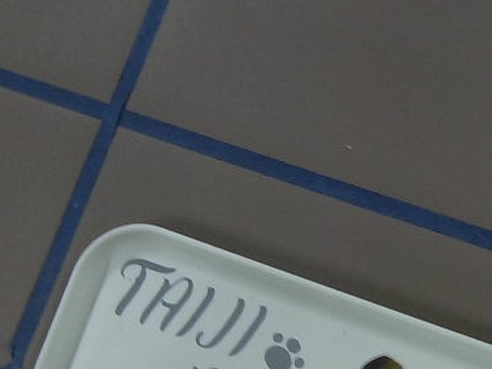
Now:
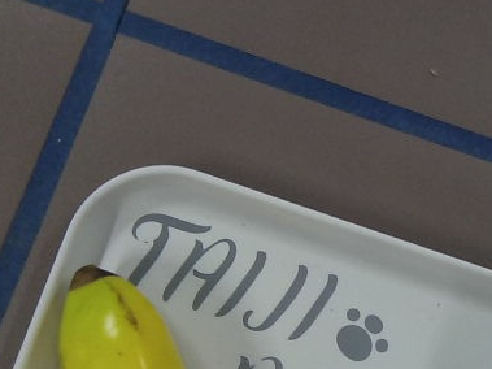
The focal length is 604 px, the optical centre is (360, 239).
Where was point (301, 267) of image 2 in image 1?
[240, 300]
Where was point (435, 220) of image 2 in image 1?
[347, 264]
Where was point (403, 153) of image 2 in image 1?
[323, 212]
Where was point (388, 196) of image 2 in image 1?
[310, 246]
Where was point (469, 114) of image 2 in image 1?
[378, 180]
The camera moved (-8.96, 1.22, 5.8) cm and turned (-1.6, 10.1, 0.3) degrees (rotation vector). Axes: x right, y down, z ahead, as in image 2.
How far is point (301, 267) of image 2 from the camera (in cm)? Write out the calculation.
Same point in image 1: (240, 300)
Lens distortion: small
With the camera's turn undone = (240, 300) rotated by (1.6, -10.1, -0.3) degrees = (125, 287)
Shift in x = 125 - 301 = -176 px
Pixels from centre = 125 - 360 = -235 px
Depth = (focal length * move right - pixels from centre * move ahead) / shift = (604 * (-8.96) - (-235) * 5.8) / (-176) = (-5411.84 - (-1363)) / (-176) = -4048.84 / (-176) = 23.0 cm
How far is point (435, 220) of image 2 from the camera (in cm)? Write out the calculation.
Same point in image 1: (347, 264)
Lens distortion: small
With the camera's turn undone = (347, 264) rotated by (1.6, -10.1, -0.3) degrees = (239, 248)
Shift in x = 239 - 435 = -196 px
Pixels from centre = 239 - 360 = -121 px
Depth = (focal length * move right - pixels from centre * move ahead) / shift = (604 * (-8.96) - (-121) * 5.8) / (-196) = (-5411.84 - (-701.8)) / (-196) = -4710.04 / (-196) = 24.0 cm
